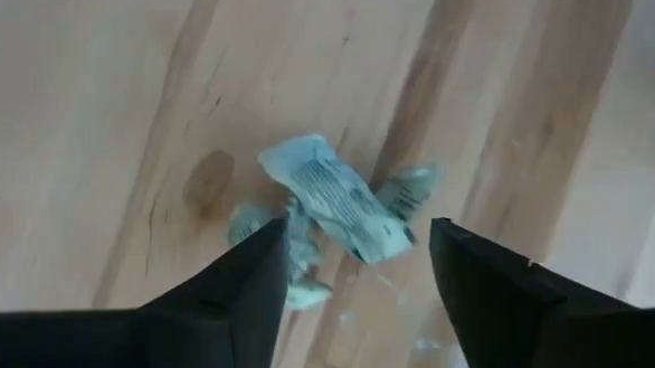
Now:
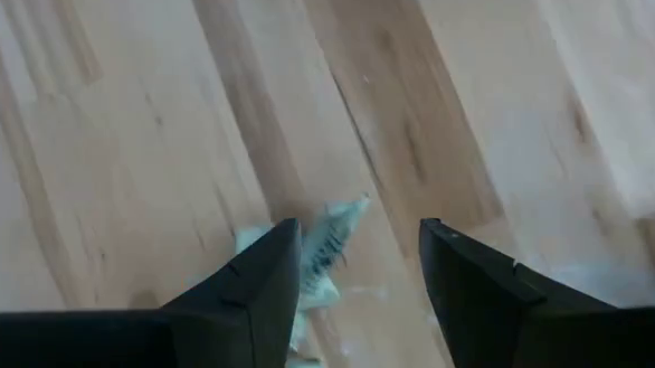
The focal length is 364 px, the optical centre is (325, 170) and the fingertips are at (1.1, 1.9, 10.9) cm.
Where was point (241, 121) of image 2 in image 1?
[410, 86]
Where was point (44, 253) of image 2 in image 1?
[171, 61]
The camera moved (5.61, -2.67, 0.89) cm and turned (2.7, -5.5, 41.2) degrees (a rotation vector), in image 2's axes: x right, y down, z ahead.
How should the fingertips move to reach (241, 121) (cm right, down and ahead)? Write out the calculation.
Match in image 1: (410, 86)
Lens distortion: small
With the camera's turn undone = (410, 86) rotated by (-2.7, 5.5, -41.2) degrees = (372, 54)
Parallax in x = 372 - 241 = 131 px
Pixels from centre = 372 - 325 = 47 px
Depth = (focal length * move right - pixels from centre * move ahead) / parallax = (364 * 5.61 - 47 * 0.89) / 131 = (2042.04 - 41.83) / 131 = 2000.21 / 131 = 15.3 cm
Right of the camera = (x - centre x) * depth / focal length = (241 - 325) * 15.3 / 364 = -3.5 cm
Down from the camera = (y - centre y) * depth / focal length = (121 - 170) * 15.3 / 364 = -2.1 cm
From the fingertips = (right, down, depth) - fingertips = (-3.5, -2.1, 15.3) - (1.1, 1.9, 10.9) = (-4.6, -4.0, 4.4) cm
Between the fingers? no
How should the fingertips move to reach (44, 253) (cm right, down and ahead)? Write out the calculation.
Match in image 1: (171, 61)
Lens distortion: small
With the camera's turn undone = (171, 61) rotated by (-2.7, 5.5, -41.2) degrees = (183, 192)
Parallax in x = 183 - 44 = 139 px
Pixels from centre = 183 - 325 = -142 px
Depth = (focal length * move right - pixels from centre * move ahead) / parallax = (364 * 5.61 - (-142) * 0.89) / 139 = (2042.04 - (-126.38)) / 139 = 2168.42 / 139 = 15.6 cm
Right of the camera ≈ -12.3 cm
Down from the camera ≈ 3.6 cm
From the fingertips = (right, down, depth) - fingertips = (-12.3, 3.6, 15.6) - (1.1, 1.9, 10.9) = (-13.4, 1.7, 4.7) cm
Between the fingers? no
